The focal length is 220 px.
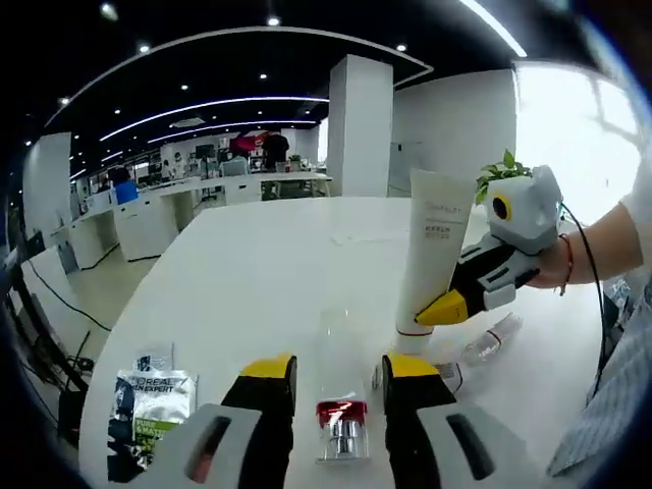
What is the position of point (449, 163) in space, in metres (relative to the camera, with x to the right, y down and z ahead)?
(1.426, -1.170, 2.230)

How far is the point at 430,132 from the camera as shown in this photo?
7.817ft

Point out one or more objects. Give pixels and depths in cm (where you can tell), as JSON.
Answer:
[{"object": "red band", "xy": [341, 414]}, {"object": "white table", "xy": [265, 275], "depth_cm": 36.0}, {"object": "tall white tube", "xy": [433, 245], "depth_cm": 15.8}, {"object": "small potted plant", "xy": [502, 170], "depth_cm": 75.3}, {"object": "printed sachet pack", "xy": [153, 399]}]

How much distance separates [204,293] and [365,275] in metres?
0.274

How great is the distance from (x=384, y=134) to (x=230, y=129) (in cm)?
436.3

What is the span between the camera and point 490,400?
0.463 ft

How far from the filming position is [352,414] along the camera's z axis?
123 millimetres

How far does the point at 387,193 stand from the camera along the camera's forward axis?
2824 millimetres

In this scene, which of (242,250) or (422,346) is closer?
(422,346)

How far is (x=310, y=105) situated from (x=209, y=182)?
376.2cm

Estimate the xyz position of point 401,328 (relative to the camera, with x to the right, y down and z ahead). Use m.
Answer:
(0.067, 0.072, 0.203)

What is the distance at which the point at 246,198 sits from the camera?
198.9 cm

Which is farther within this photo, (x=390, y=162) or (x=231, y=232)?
(x=390, y=162)

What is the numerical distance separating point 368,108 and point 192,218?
285.8 centimetres

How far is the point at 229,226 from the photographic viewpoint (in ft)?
1.973

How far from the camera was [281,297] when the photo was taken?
306mm

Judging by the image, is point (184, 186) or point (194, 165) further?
point (194, 165)

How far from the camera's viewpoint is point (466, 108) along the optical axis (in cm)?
175.5
